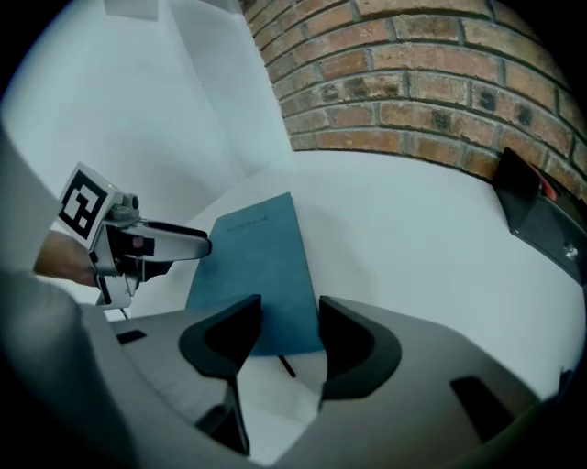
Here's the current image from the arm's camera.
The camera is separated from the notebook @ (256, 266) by 0.13 metres.
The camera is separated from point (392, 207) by 0.16 metres.
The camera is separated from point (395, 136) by 0.22 metres.
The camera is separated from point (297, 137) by 0.40 metres.
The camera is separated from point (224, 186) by 0.38 metres.
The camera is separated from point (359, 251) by 0.13 metres.
